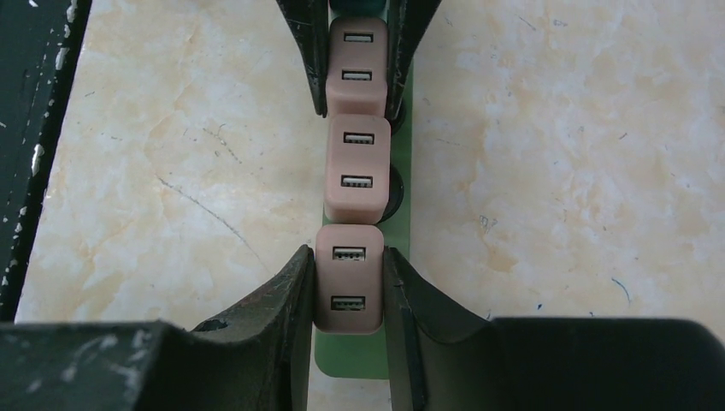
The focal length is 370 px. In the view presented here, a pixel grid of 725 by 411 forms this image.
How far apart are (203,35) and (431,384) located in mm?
255

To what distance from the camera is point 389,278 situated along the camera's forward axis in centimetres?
11.5

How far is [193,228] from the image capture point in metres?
0.220

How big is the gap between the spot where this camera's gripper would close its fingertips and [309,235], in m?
0.082

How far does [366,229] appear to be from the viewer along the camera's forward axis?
137 mm

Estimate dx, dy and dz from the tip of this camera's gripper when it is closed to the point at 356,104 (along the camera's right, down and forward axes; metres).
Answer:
(0.001, -0.064, 0.005)

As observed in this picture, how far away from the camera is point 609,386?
0.101 feet

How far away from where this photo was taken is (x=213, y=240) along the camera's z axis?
8.66 inches

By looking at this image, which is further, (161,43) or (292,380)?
(161,43)

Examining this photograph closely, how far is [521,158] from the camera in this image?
0.244m

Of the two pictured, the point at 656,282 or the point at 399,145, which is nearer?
the point at 399,145

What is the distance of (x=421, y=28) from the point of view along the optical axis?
132 millimetres

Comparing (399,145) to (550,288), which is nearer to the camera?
(399,145)

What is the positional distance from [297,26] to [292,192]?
11.3cm

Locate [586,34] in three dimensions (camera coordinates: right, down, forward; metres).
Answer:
(0.160, -0.124, 0.262)

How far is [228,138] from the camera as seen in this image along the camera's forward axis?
22.9 cm

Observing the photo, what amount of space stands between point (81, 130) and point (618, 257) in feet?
1.144

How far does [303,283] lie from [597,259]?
0.217m

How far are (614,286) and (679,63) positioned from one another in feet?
0.561

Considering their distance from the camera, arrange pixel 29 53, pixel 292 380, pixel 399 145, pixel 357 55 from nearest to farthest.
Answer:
pixel 292 380 → pixel 357 55 → pixel 399 145 → pixel 29 53

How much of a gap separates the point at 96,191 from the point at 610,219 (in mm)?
325

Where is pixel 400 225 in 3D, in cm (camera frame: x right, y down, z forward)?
(2.0, 0.9, 19.4)

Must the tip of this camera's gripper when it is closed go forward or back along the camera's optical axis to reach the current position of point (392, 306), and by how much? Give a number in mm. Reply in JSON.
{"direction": "back", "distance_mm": 60}

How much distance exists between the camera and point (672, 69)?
264 mm

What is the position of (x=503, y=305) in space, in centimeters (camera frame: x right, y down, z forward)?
(8.8, 6.1, 23.1)

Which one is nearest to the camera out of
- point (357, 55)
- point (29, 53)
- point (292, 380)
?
point (292, 380)

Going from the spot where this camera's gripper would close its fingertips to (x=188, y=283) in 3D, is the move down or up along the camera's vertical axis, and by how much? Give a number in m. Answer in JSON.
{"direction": "down", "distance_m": 0.024}
